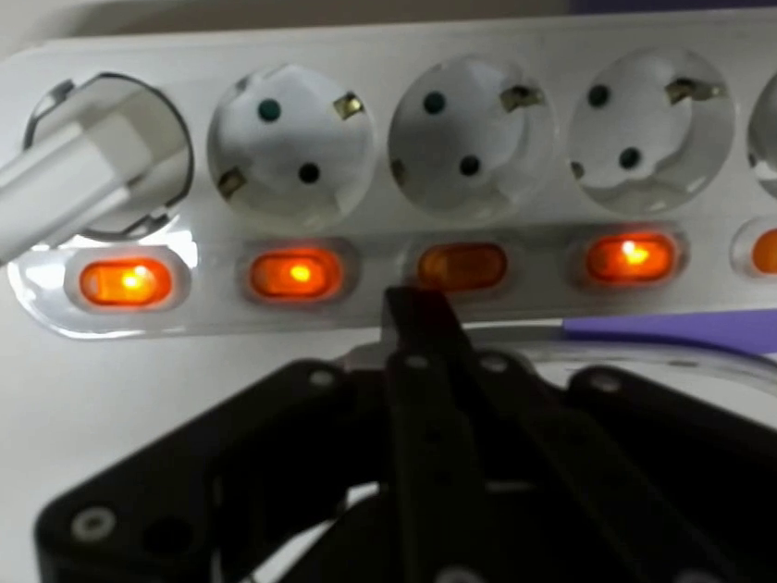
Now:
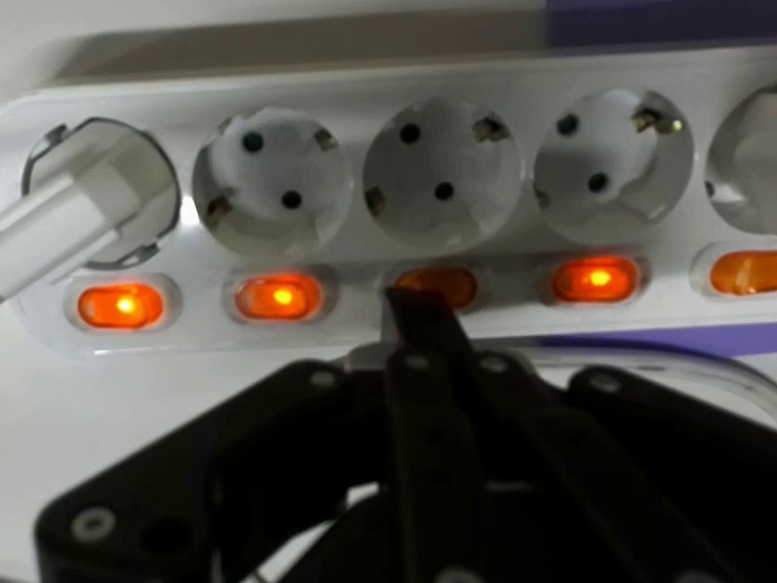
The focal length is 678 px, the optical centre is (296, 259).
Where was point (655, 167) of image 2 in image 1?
[691, 140]
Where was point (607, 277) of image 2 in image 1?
[644, 253]
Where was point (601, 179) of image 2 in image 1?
[634, 154]
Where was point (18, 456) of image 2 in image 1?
[7, 460]
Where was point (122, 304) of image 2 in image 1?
[128, 280]
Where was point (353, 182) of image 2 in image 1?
[377, 149]
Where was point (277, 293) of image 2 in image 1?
[295, 270]
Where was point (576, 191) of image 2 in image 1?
[608, 166]
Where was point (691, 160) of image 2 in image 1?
[732, 128]
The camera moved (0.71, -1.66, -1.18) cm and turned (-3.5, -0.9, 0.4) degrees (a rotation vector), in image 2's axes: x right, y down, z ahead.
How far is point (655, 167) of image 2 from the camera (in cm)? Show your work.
Match in image 1: (691, 140)
Lens distortion: small
Corrected for the turn = (691, 140) rotated by (3.5, 0.9, -0.4) degrees = (710, 93)
Shift in y = 93 - 167 = -74 px
Pixels from centre = 93 - 259 = -166 px
Depth = (focal length · move down - pixels from centre · move ahead) / shift = (678 · (-1.66) - (-166) · (-1.18)) / (-74) = (-1125.48 - 195.88) / (-74) = -1321.36 / (-74) = 17.9 cm
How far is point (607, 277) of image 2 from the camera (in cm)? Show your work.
Match in image 1: (644, 253)
Lens distortion: small
Corrected for the turn = (644, 253) rotated by (3.5, 0.9, -0.4) degrees = (658, 209)
Shift in y = 209 - 277 = -68 px
Pixels from centre = 209 - 259 = -50 px
Depth = (focal length · move down - pixels from centre · move ahead) / shift = (678 · (-1.66) - (-50) · (-1.18)) / (-68) = (-1125.48 - 59) / (-68) = -1184.48 / (-68) = 17.4 cm
